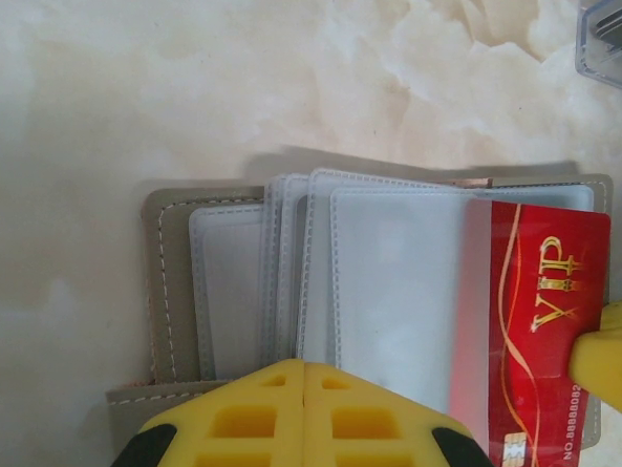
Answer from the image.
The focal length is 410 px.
[request] depth from camera for the surface at column 446, row 89
Give it in millimetres. No need to be exact. Leave out the unit.
[reply] 128
[request] How far apart are the card holder @ column 171, row 291 and the surface at column 98, row 125 in real space, point to point? Give it in millimetres. No need to be exact. Leave out the unit.
[reply] 38
[request] Estimate the distance from the camera to the card holder @ column 171, row 291. Give it in millimetres. No need to be exact. Leave out the unit.
[reply] 87
[request] I need to know which of the surface at column 562, row 433 and the surface at column 71, row 352 is farther from the camera.
[reply] surface at column 562, row 433
[request] Is the red credit card @ column 542, row 323 nearer than 77 millimetres to the camera or not? Write 1 for yes and 0 for no.
[reply] 0
